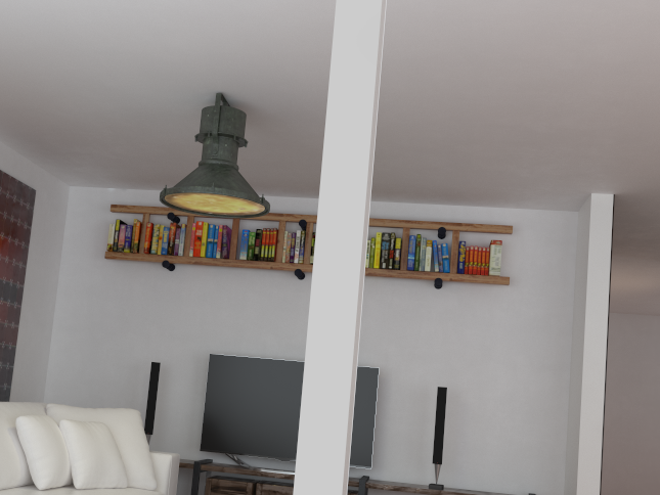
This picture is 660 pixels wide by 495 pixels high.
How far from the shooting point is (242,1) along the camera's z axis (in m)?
3.60

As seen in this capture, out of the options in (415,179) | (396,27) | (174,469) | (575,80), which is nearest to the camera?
(396,27)

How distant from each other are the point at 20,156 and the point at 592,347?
405 centimetres

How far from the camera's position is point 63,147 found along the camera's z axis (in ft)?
19.5

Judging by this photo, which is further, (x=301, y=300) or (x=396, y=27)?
(x=301, y=300)

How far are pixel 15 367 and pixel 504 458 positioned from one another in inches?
138

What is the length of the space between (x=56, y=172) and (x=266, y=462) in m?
2.65

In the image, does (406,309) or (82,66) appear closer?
(82,66)

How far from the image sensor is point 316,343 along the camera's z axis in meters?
1.64

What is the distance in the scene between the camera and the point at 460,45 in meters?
3.88

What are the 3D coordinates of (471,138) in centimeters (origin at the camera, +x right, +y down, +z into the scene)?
(78, -60, 512)

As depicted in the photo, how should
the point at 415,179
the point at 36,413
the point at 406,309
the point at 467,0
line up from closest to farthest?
the point at 467,0, the point at 36,413, the point at 415,179, the point at 406,309

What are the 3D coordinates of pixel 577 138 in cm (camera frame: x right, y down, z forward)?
(132, -58, 499)

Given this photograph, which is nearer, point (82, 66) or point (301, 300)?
point (82, 66)

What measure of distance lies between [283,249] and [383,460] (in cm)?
168

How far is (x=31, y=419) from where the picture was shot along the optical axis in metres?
4.55

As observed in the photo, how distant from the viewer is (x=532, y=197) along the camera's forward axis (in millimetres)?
6327

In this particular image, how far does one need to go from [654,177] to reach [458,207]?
150 centimetres

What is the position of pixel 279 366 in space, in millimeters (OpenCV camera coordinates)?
(-359, 853, 6450)

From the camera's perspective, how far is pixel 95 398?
675 centimetres

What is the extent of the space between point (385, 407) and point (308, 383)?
196 inches

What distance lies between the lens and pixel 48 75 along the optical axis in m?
4.58

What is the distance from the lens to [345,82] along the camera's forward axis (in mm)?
1723
